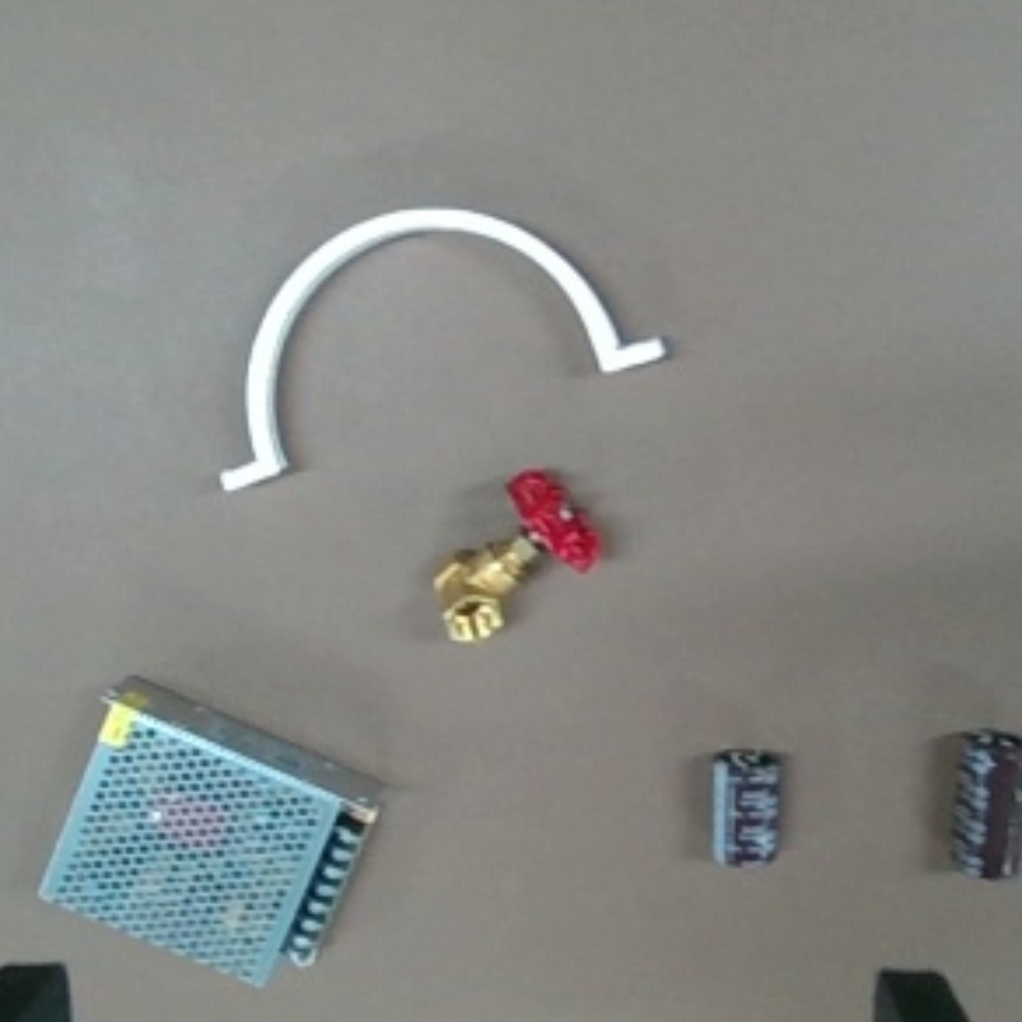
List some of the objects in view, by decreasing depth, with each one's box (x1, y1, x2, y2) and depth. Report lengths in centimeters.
- metal power supply: [38, 679, 382, 987], 60.7 cm
- black cylindrical capacitor: [714, 749, 784, 864], 60.6 cm
- brass valve: [434, 469, 602, 644], 59.0 cm
- white curved handle: [220, 210, 668, 490], 59.0 cm

